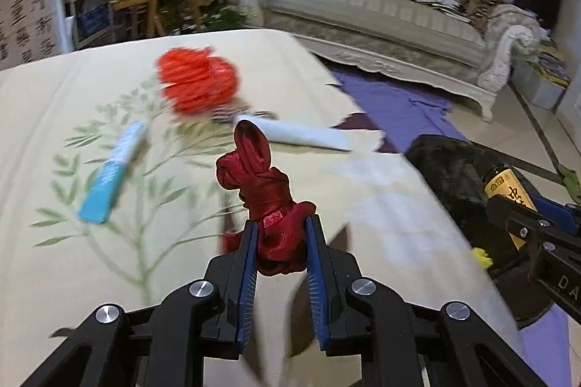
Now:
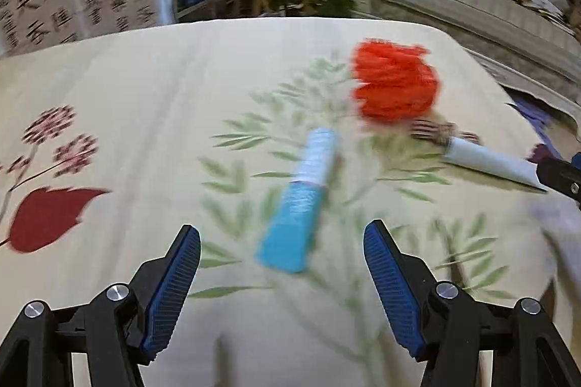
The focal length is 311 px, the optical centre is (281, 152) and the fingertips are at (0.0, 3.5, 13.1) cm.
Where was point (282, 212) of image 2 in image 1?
[95, 184]
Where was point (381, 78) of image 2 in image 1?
[175, 78]
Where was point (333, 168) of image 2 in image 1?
[137, 150]
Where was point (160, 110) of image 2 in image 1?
[33, 126]
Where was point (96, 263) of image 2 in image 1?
out of view
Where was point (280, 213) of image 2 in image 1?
[94, 184]
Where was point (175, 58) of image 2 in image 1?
[50, 84]
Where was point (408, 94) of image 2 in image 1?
[203, 87]
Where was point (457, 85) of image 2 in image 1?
[277, 75]
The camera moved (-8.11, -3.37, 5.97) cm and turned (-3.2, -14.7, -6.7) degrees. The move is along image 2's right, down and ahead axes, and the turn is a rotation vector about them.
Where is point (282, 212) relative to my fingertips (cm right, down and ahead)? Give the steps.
Same point in image 1: (95, 184)
Lens distortion: too large to triangulate
Depth ≈ 16.2 cm
Right of the camera = (x − centre x) × depth ÷ focal length = (282 − 281) × 16.2 ÷ 311 = 0.1 cm
Down from the camera = (y − centre y) × depth ÷ focal length = (212 − 152) × 16.2 ÷ 311 = 3.1 cm
From the fingertips = (right, down, depth) − fingertips = (0.1, 3.1, 16.2) − (0.0, 3.5, 13.1) = (0.1, -0.4, 3.1) cm
Between the fingers? no
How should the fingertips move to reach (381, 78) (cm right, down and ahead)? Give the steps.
Same point in image 1: (175, 78)
Lens distortion: too large to triangulate
Depth ≈ 19.2 cm
Right of the camera ≈ 6.5 cm
Down from the camera ≈ -4.9 cm
From the fingertips = (right, down, depth) − fingertips = (6.5, -4.9, 19.2) − (0.0, 3.5, 13.1) = (6.5, -8.4, 6.1) cm
Between the fingers? no
